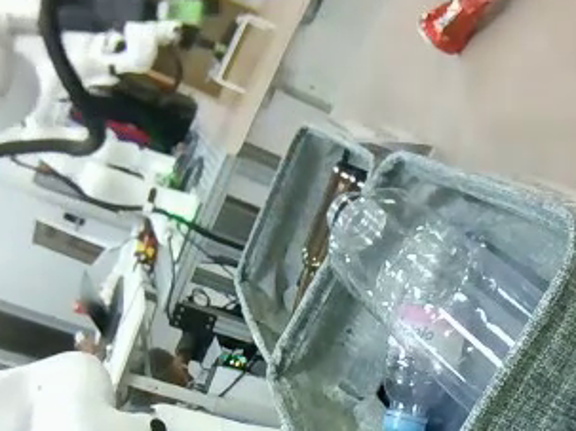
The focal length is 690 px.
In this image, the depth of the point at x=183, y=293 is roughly 2376 mm.
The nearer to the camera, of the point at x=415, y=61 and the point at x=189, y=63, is the point at x=415, y=61.
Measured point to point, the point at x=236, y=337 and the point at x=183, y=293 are 297 mm apart.
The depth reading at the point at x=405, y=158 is 545 mm.
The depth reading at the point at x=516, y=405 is 310 mm.
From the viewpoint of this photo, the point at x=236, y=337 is 2536 mm away.
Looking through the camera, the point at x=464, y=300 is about 523 mm away.
